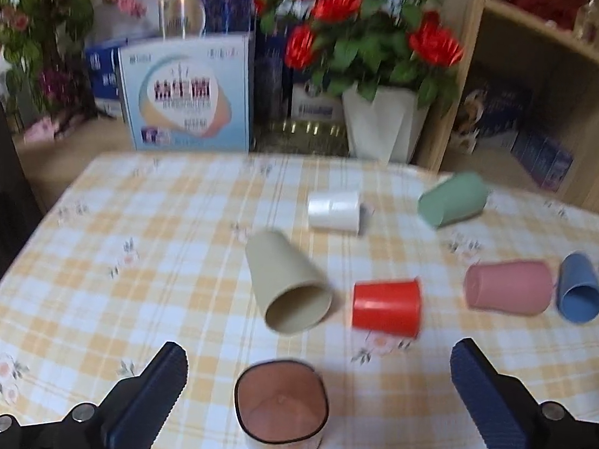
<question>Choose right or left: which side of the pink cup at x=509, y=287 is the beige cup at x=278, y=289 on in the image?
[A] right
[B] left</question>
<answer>B</answer>
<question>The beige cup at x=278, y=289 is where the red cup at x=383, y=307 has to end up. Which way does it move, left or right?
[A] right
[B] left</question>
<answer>B</answer>
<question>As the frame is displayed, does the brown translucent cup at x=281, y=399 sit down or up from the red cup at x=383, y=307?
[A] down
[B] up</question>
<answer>A</answer>
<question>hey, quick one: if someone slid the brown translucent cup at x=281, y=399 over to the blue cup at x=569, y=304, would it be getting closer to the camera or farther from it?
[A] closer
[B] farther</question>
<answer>B</answer>
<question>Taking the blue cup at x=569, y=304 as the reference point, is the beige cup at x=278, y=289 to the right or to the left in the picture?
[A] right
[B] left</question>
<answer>B</answer>
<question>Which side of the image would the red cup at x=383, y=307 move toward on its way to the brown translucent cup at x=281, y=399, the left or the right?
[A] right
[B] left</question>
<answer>B</answer>
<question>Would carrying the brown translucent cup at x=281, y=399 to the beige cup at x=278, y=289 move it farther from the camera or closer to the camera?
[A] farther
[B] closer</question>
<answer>A</answer>
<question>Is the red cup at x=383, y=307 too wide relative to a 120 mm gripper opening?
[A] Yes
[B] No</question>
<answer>B</answer>
